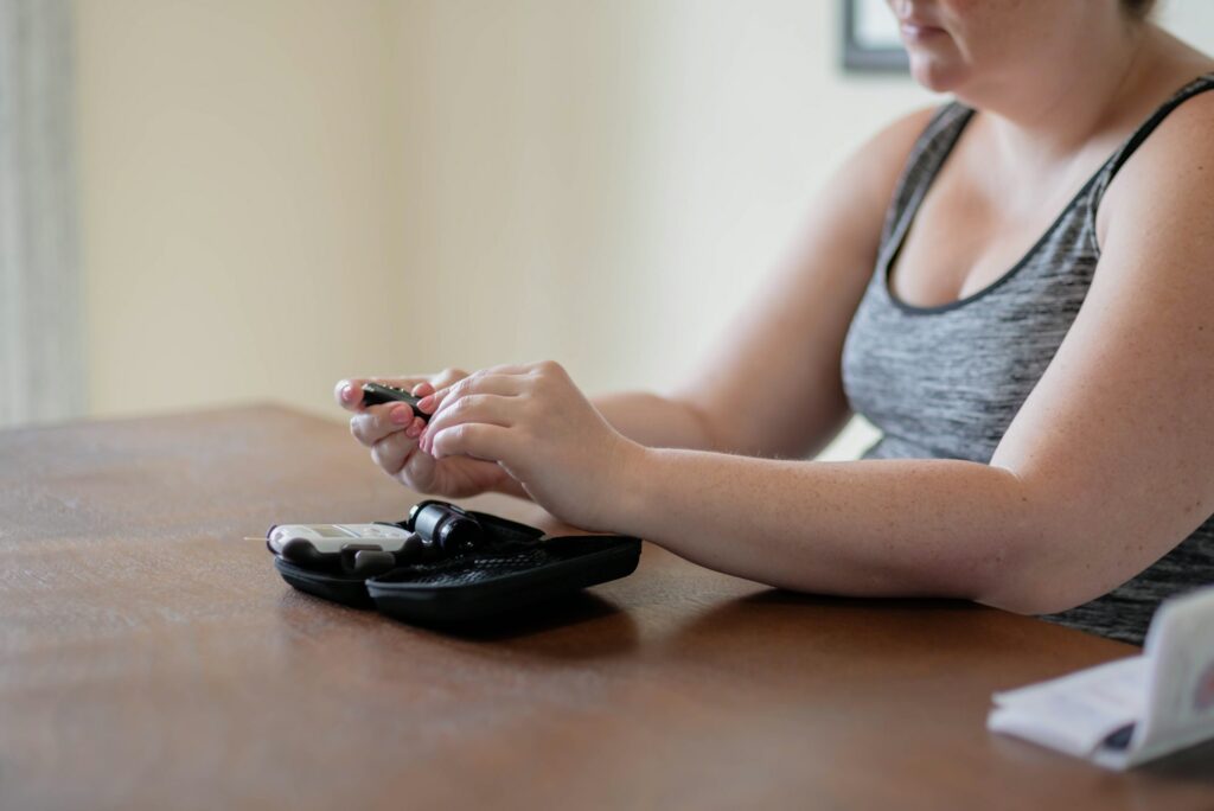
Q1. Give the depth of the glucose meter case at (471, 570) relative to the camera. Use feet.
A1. 3.8 feet.

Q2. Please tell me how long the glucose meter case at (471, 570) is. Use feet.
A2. 0.6 feet.

